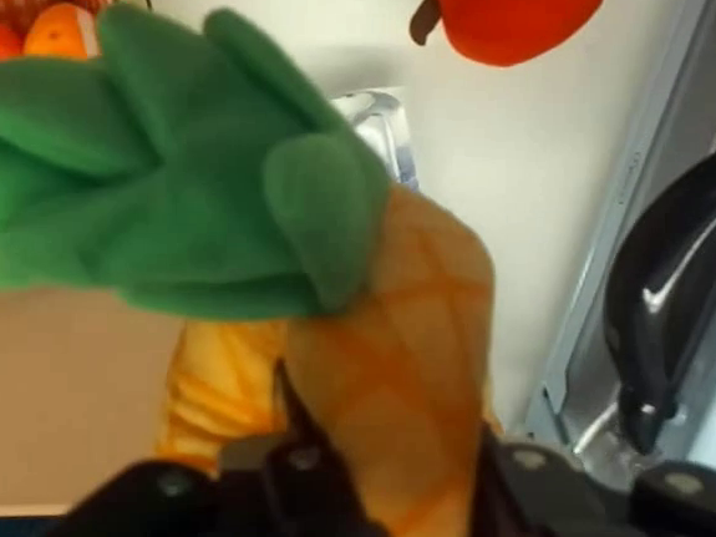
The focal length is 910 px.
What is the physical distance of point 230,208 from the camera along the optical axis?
0.144m

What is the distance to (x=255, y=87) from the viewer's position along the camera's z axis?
0.523ft

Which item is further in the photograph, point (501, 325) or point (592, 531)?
point (501, 325)

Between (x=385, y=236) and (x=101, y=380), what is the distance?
13.63 inches

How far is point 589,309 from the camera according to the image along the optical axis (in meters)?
0.486

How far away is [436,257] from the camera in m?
0.156

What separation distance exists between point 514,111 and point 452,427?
376 mm

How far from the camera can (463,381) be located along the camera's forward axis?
0.477ft

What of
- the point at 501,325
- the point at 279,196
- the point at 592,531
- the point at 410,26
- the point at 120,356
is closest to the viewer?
the point at 592,531

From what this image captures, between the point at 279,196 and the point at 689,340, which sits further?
the point at 689,340

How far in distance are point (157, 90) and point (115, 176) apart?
16 mm

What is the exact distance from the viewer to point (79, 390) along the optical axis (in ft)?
1.526

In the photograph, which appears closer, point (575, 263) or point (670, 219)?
point (670, 219)

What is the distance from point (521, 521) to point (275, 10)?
0.396 meters

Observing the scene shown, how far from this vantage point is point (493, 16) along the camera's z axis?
16.27 inches

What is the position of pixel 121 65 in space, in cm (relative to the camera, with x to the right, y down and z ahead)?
(-4.0, -3.5, 15.2)

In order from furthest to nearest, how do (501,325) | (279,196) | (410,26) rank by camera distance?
(501,325) → (410,26) → (279,196)

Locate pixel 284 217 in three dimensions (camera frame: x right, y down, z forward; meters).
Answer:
(-0.012, -0.008, 0.144)

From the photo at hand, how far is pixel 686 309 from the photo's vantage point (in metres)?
0.341

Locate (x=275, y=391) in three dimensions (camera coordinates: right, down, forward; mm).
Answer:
(-14, 21, 153)

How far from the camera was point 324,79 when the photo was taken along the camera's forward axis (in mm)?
488

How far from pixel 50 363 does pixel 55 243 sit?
1.160 ft

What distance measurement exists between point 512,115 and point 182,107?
367 millimetres
